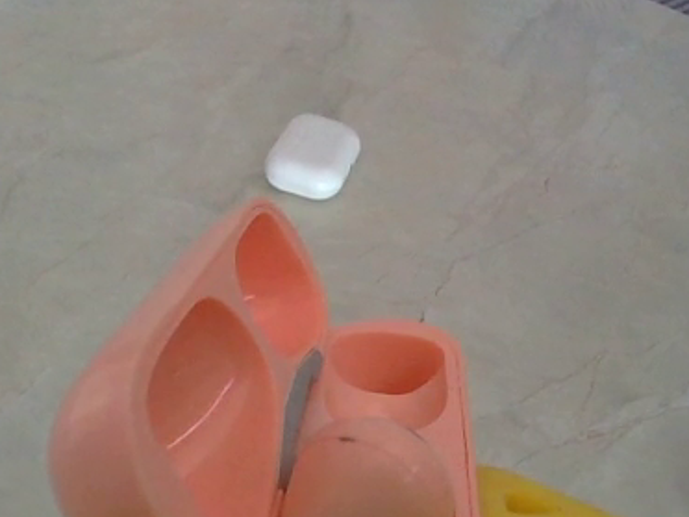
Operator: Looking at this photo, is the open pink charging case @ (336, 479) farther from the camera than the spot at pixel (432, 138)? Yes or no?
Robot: no
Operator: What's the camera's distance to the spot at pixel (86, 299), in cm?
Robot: 34 cm
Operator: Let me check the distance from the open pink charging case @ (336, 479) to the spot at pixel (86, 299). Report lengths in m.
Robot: 0.30 m
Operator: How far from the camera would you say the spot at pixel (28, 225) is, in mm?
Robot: 366 mm
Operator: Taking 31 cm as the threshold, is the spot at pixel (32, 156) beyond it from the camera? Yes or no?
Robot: yes
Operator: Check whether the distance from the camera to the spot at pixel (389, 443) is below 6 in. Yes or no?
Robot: yes
